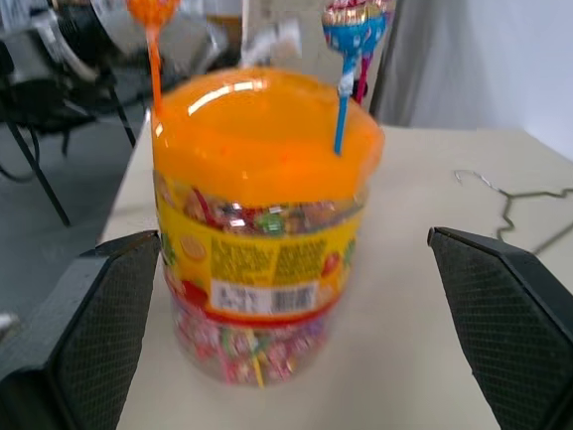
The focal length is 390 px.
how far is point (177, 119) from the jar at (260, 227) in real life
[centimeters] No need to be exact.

7 cm

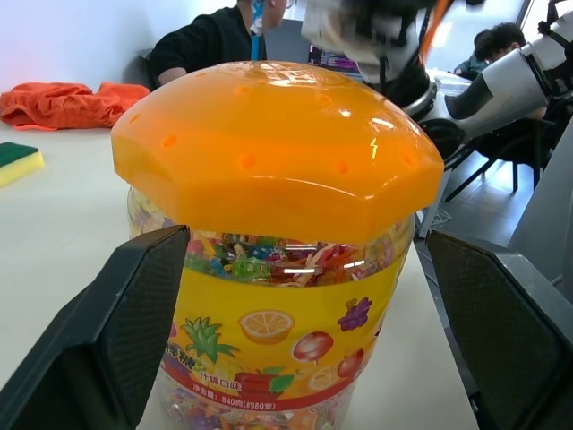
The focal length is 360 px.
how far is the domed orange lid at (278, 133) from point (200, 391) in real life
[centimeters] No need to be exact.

11 cm

